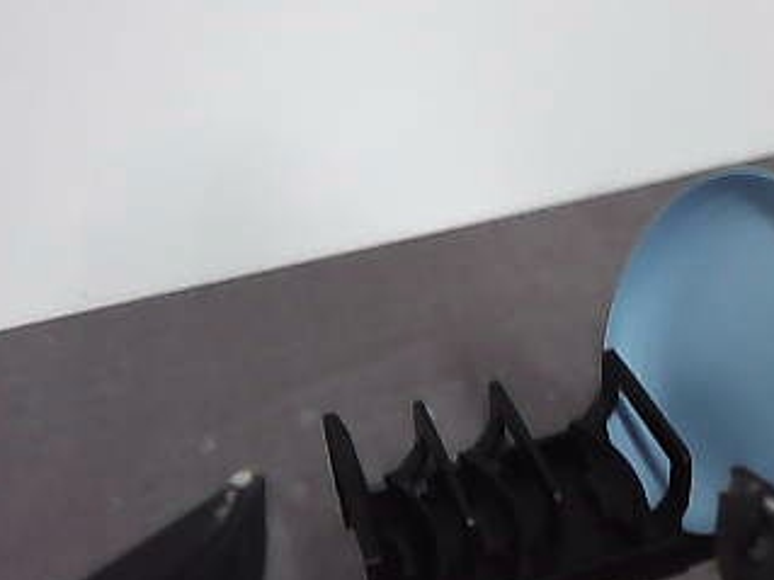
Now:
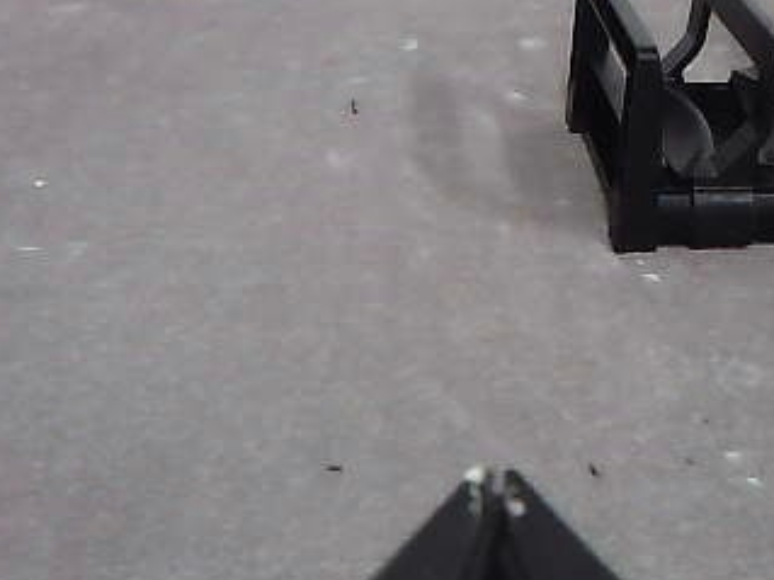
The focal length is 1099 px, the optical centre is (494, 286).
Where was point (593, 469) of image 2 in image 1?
out of view
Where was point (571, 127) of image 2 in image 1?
[347, 533]
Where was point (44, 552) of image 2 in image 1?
out of view
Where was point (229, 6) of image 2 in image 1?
[50, 429]
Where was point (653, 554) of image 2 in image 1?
out of view
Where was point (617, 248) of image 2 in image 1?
out of view
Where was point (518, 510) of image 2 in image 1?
on the gripper
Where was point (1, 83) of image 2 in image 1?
out of view
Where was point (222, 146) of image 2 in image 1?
out of view
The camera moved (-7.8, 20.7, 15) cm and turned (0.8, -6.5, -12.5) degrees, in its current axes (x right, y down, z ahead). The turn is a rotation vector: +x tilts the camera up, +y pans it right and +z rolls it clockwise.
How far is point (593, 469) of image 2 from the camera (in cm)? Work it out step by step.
Match in image 1: out of view, so can't triangulate
Depth ≈ 31.0 cm
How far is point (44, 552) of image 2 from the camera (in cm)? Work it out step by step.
Match in image 1: out of view, so can't triangulate
Depth ≈ 27.5 cm
